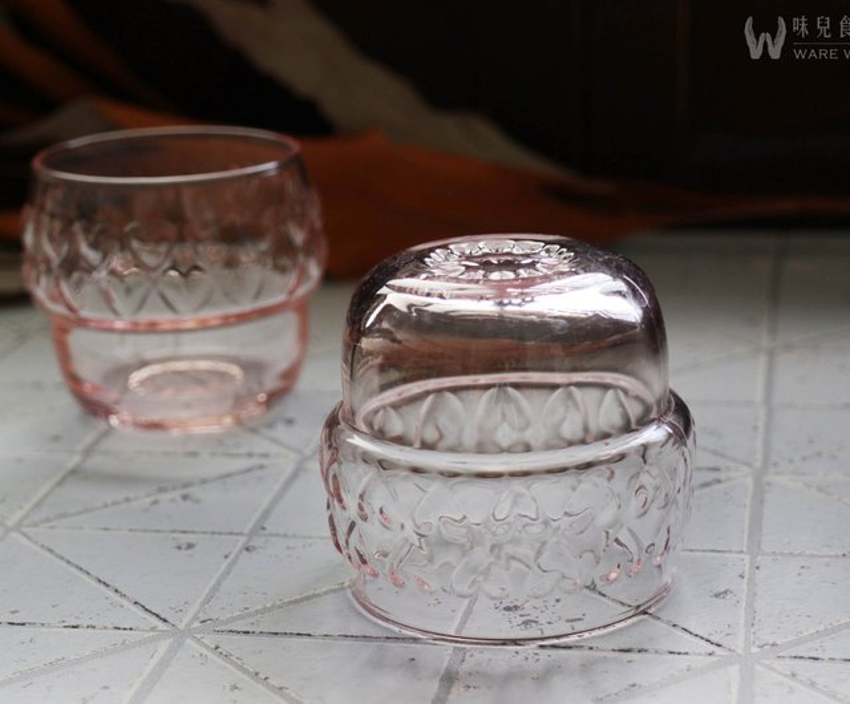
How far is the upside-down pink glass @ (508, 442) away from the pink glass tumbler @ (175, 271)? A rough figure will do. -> 171 mm
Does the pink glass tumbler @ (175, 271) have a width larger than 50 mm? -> Yes
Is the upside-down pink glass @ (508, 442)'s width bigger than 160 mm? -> No
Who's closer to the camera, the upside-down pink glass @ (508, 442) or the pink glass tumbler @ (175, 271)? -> The upside-down pink glass
